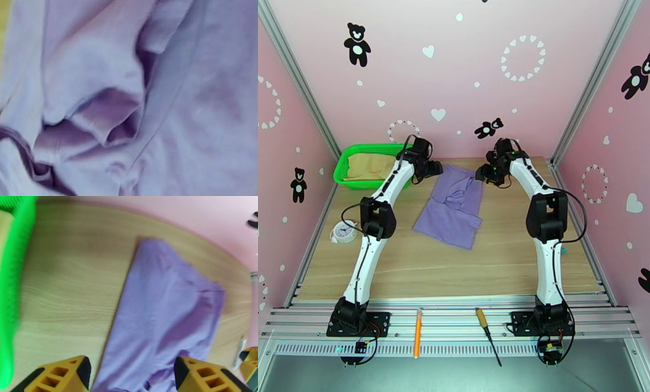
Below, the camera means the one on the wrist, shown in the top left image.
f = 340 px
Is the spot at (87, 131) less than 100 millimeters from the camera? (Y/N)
N
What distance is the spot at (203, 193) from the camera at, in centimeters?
Approx. 20.0 centimeters
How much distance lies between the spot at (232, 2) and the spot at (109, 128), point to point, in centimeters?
Approx. 10.2 centimeters
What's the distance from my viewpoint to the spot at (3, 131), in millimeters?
Approx. 290 millimeters
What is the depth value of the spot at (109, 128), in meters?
Approx. 0.206 meters
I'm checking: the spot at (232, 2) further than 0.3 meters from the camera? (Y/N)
N
